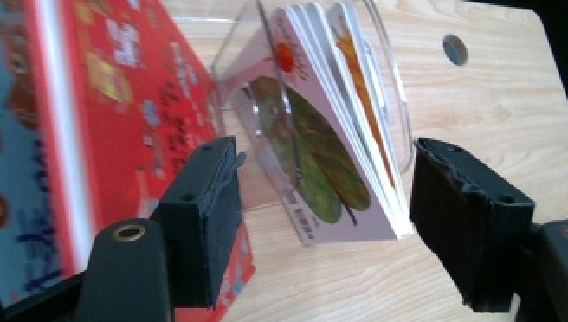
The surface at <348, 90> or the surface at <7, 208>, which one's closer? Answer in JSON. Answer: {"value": "surface at <7, 208>"}
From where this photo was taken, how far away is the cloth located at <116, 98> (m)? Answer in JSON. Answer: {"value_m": null}
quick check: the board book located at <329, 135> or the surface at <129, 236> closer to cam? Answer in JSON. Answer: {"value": "surface at <129, 236>"}
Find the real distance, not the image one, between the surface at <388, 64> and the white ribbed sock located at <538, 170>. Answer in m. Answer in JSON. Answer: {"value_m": null}
